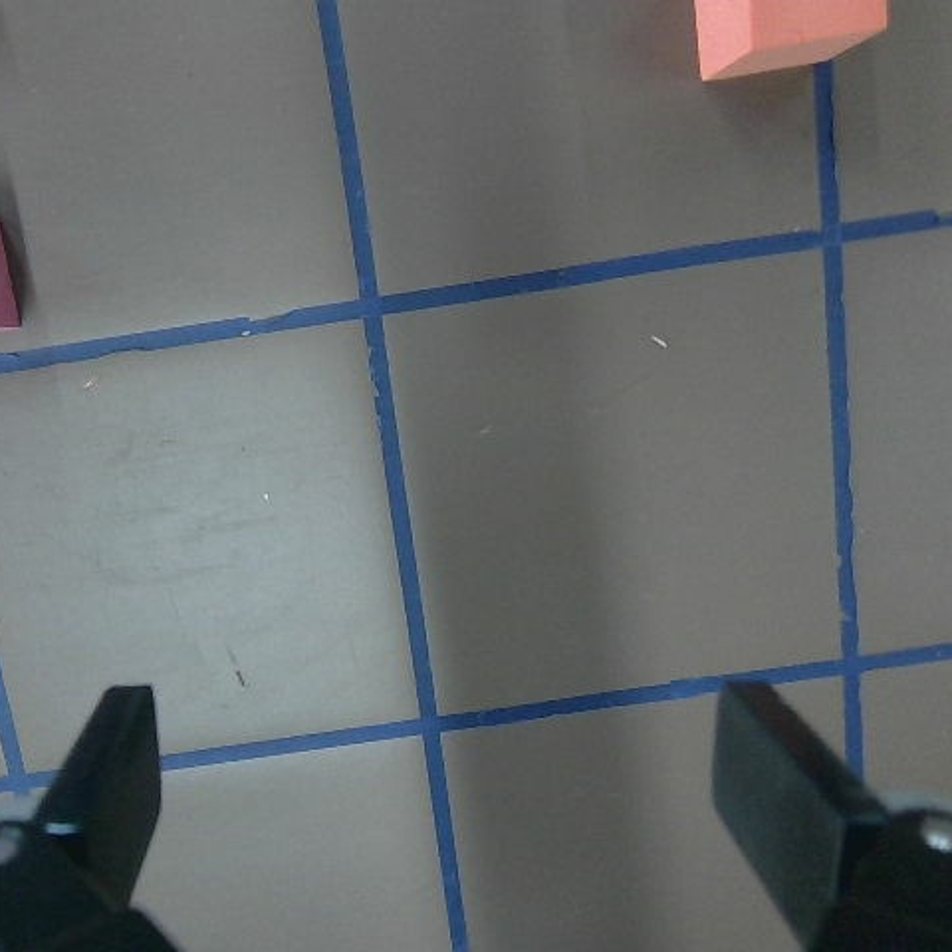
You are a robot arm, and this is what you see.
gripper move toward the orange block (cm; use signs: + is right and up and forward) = 14.4, 17.1, 28.2
